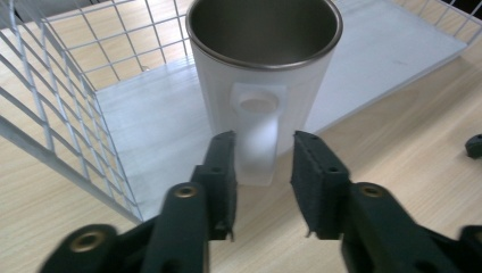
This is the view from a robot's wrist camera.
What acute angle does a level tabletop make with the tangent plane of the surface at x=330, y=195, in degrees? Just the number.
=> 49
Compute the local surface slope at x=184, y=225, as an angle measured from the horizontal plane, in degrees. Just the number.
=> 35
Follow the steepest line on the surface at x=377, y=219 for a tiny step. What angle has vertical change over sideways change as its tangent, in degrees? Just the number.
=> 36
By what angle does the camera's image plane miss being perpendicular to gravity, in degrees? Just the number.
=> 33
